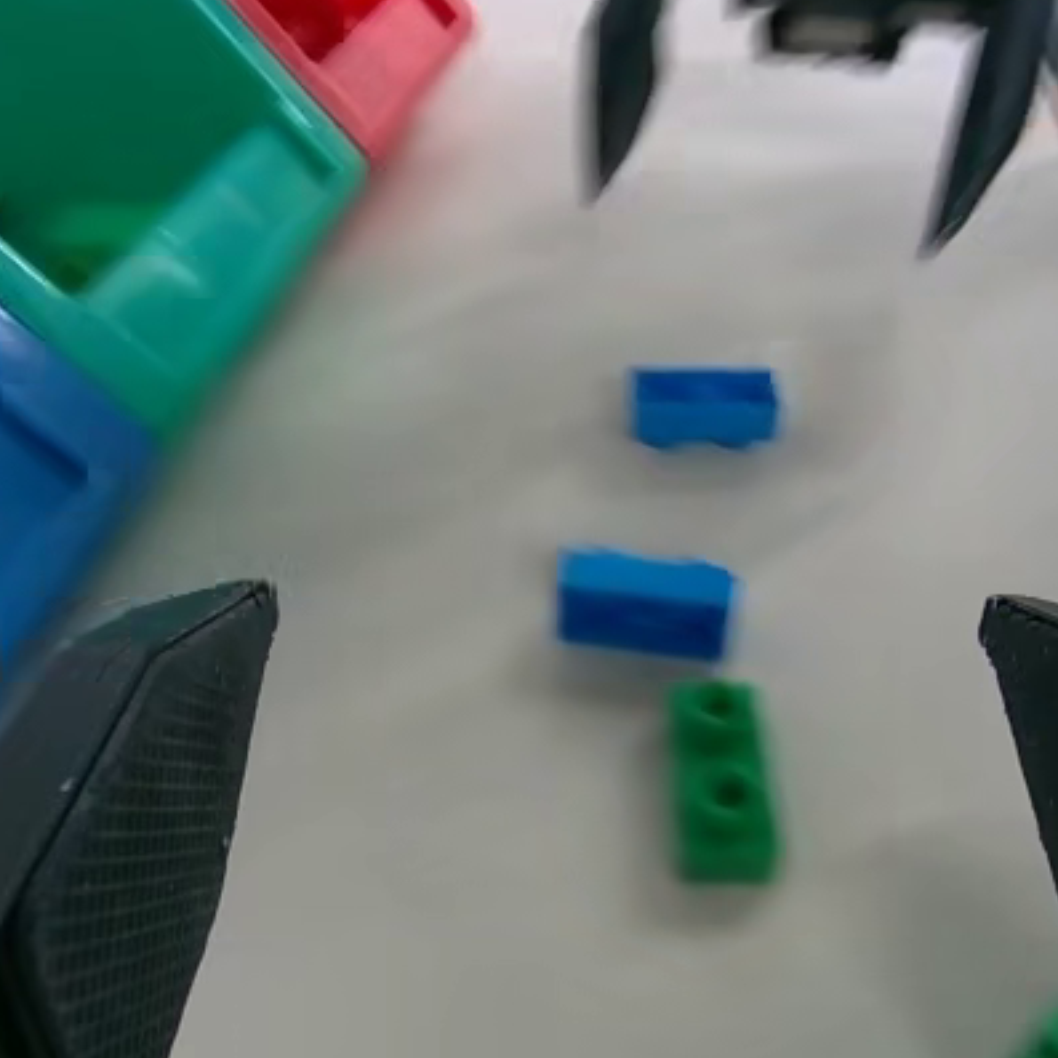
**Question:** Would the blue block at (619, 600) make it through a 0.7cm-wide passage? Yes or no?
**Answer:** No

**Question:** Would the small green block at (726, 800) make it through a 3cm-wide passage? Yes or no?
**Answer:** Yes

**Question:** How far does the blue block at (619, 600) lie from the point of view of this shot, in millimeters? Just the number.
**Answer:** 190

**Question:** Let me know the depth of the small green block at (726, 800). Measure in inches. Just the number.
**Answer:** 6.5

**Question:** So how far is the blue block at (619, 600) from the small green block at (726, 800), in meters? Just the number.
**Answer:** 0.042

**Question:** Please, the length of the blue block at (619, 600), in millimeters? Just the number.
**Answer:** 31

